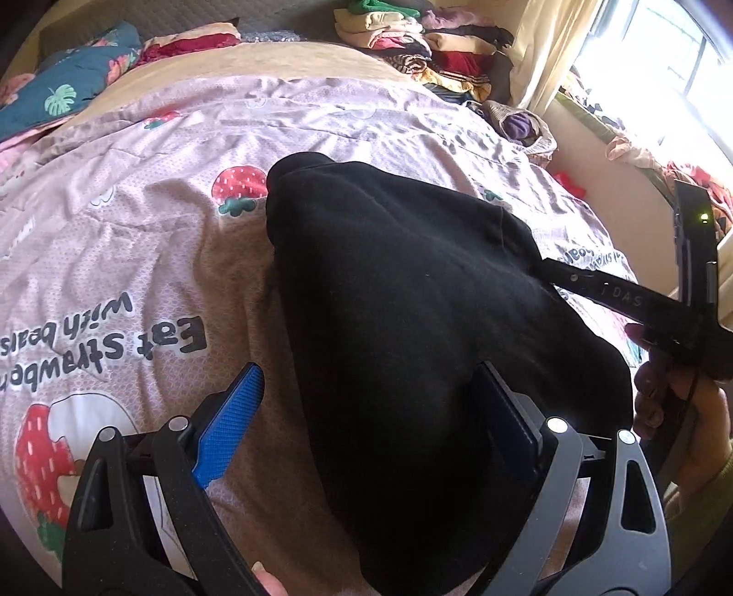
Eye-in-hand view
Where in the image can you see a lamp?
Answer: I can't find the lamp in this picture.
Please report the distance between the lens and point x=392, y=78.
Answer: 651mm from the camera.
